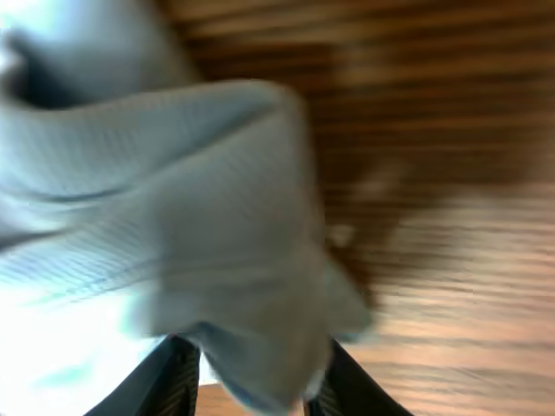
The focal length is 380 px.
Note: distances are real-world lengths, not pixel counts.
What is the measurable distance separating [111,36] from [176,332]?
6.4 centimetres

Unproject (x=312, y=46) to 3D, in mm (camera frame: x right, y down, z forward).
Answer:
(6, -29, 68)

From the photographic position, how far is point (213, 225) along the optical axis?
7.7 centimetres

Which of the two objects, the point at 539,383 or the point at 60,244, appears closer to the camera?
the point at 60,244

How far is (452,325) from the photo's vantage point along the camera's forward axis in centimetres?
9.6

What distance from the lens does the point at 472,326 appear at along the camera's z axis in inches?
3.73

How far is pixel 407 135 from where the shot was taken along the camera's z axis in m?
0.07

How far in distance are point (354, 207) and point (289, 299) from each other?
25mm

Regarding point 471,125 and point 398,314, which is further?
point 398,314

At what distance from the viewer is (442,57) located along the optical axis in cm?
6.4

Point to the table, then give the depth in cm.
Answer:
(436,231), 8.2 cm

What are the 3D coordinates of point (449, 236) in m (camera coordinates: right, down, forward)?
(0.036, 0.006, 0.082)

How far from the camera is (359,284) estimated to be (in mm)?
97

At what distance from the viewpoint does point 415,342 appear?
0.338 ft

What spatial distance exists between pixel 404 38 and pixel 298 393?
7.9cm

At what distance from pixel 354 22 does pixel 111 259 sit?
0.221ft

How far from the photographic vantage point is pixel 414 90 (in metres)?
0.07
